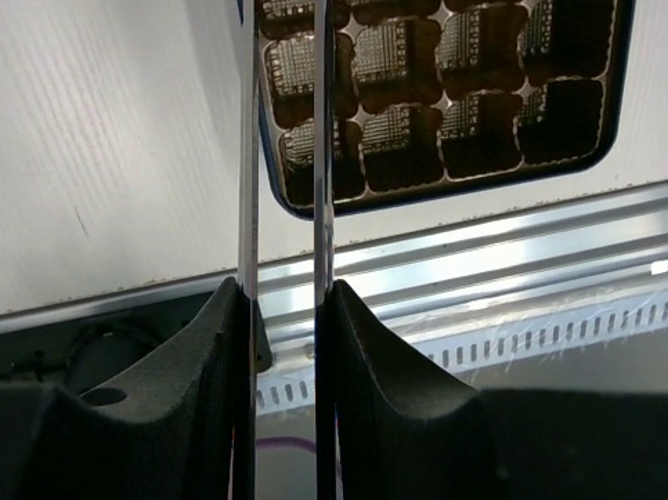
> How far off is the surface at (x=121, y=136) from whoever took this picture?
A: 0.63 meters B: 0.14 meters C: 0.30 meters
C
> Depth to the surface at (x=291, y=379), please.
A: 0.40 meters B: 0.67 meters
A
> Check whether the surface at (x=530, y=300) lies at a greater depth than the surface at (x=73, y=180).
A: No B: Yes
B
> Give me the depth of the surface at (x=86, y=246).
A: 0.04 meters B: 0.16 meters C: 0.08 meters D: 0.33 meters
D
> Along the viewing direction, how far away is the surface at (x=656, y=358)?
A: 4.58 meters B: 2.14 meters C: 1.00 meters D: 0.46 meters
D
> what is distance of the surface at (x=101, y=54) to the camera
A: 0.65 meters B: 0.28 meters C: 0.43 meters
B
